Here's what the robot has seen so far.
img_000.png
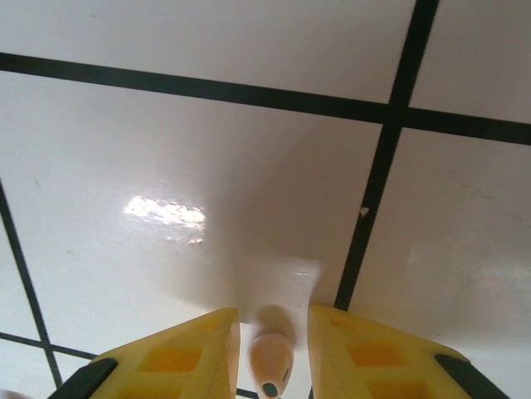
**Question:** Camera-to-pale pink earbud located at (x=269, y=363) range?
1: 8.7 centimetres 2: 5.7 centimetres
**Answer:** 1: 8.7 centimetres

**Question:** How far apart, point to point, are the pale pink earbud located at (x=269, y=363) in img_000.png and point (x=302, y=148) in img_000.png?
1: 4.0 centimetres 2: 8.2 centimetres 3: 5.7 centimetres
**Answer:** 3: 5.7 centimetres

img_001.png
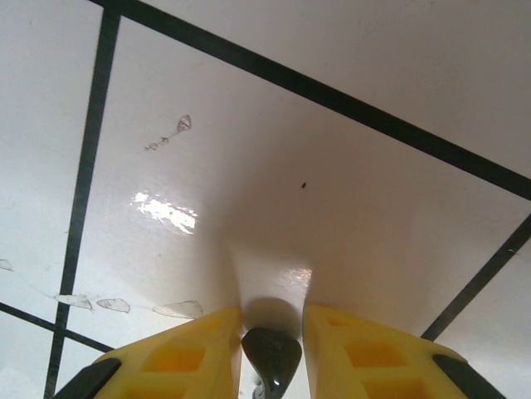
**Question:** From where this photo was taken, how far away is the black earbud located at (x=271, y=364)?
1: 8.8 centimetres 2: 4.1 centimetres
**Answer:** 1: 8.8 centimetres

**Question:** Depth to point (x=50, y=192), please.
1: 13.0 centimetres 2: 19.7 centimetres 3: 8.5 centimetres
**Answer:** 3: 8.5 centimetres

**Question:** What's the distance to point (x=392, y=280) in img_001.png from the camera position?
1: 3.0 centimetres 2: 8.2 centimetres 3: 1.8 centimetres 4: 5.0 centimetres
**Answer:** 2: 8.2 centimetres

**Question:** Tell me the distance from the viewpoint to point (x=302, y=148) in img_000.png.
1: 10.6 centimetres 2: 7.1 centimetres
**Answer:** 2: 7.1 centimetres

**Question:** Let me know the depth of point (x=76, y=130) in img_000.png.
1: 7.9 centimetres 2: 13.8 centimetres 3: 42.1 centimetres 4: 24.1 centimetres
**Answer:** 1: 7.9 centimetres

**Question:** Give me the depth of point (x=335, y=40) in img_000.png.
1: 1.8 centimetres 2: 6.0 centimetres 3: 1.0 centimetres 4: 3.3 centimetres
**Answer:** 2: 6.0 centimetres

